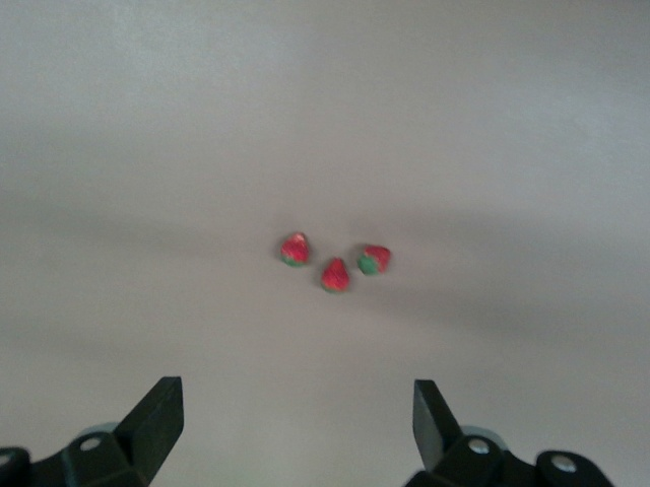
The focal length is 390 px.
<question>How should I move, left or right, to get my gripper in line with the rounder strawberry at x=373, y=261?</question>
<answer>Right.</answer>
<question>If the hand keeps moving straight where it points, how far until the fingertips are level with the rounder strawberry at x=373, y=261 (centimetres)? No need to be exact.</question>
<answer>Around 26 centimetres forward.</answer>
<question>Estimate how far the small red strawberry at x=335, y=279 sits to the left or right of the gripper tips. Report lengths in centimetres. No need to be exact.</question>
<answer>Close to 2 centimetres right.</answer>
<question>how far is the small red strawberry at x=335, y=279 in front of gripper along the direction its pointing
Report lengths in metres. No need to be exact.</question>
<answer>It's 0.27 metres.</answer>
